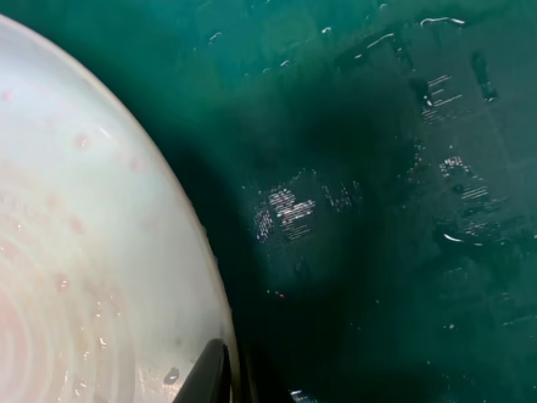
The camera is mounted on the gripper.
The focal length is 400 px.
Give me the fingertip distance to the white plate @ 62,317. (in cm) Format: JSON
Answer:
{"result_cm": 5.7}
